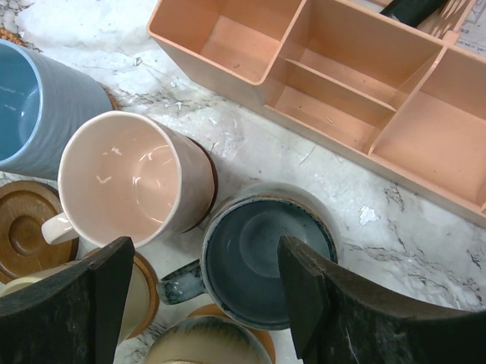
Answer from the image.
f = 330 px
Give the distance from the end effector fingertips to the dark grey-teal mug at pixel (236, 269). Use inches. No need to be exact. about 4 in
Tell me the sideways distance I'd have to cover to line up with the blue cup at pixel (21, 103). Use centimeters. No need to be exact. left 18 cm
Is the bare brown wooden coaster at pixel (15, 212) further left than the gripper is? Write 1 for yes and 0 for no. 1
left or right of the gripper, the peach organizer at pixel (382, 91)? right
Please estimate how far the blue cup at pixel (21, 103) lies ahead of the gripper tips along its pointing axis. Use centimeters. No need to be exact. about 19 cm
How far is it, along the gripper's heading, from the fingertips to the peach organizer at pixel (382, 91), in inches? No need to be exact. about 6 in
